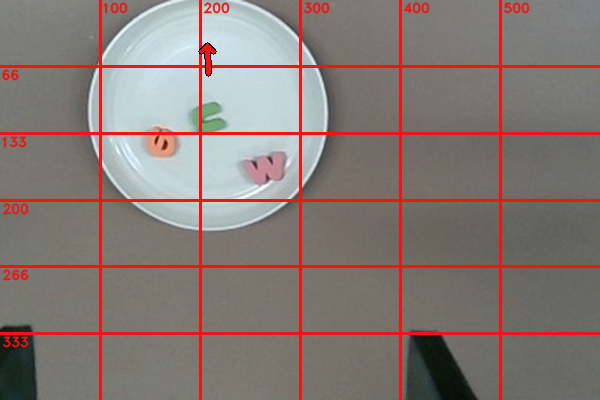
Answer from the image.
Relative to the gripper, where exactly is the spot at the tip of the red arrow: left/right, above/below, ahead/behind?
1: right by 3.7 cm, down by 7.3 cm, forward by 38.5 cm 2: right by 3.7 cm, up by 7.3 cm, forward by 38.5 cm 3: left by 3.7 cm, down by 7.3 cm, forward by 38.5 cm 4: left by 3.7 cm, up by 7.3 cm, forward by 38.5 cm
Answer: 4
